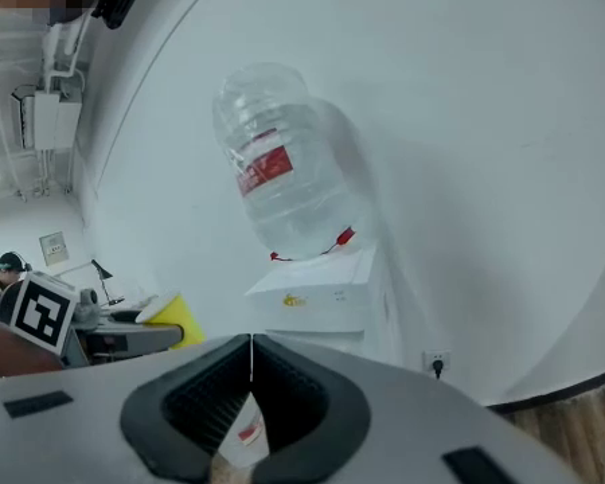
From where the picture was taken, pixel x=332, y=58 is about 45.0 cm away.
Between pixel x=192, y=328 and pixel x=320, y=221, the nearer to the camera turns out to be pixel x=192, y=328.
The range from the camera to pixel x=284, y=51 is 48.5 cm.
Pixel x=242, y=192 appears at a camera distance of 44.5 cm.
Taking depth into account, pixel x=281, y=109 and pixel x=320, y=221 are 24.5 cm apart.
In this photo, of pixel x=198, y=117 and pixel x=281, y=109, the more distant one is pixel x=198, y=117.
